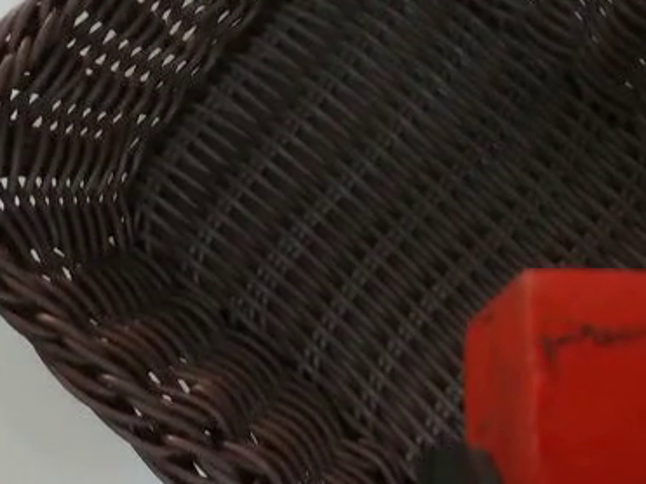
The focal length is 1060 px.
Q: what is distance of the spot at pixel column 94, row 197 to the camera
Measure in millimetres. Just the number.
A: 332
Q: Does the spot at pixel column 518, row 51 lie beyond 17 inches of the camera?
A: no
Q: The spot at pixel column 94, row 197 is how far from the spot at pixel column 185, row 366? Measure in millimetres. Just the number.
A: 64
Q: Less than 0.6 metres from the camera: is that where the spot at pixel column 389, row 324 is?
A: yes
